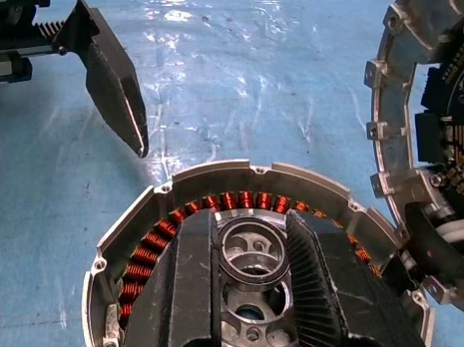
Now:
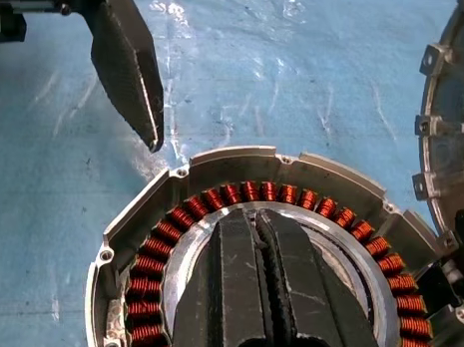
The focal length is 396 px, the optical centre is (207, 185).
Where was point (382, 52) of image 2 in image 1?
[361, 60]
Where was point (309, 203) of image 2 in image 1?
[282, 208]
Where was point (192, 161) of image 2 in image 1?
[174, 177]
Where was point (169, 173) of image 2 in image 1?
[154, 190]
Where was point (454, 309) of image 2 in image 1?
[411, 293]
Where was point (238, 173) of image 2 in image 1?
[219, 186]
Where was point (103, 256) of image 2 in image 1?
[97, 266]
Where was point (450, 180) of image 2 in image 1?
[399, 178]
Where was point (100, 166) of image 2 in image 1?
[98, 189]
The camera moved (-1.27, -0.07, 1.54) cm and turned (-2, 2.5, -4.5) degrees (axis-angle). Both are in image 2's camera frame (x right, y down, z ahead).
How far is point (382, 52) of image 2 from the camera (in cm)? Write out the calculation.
Match in image 1: (361, 60)
Lens distortion: small
Corrected for the turn = (361, 60) rotated by (2, -2.5, 4.5) degrees = (353, 59)
Shift in x = 353 - 382 = -29 px
Pixels from centre = 353 - 207 = 146 px
Depth = (focal length * move right - pixels from centre * move ahead) / shift = (396 * (-1.27) - 146 * 1.54) / (-29) = (-502.92 - 224.84) / (-29) = -727.76 / (-29) = 25.1 cm
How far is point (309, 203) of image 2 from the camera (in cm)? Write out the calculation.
Match in image 1: (282, 208)
Lens distortion: small
Corrected for the turn = (282, 208) rotated by (2, -2.5, 4.5) degrees = (263, 199)
Shift in x = 263 - 309 = -46 px
Pixels from centre = 263 - 207 = 56 px
Depth = (focal length * move right - pixels from centre * move ahead) / shift = (396 * (-1.27) - 56 * 1.54) / (-46) = (-502.92 - 86.24) / (-46) = -589.16 / (-46) = 12.8 cm
